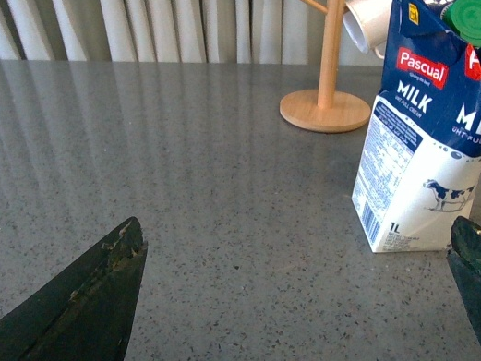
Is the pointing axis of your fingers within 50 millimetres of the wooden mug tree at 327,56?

No

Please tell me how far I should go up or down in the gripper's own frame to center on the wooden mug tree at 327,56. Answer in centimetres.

Shift 7.2 centimetres down.

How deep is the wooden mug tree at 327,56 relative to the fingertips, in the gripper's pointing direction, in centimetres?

Roughly 39.9 centimetres ahead of the tips.

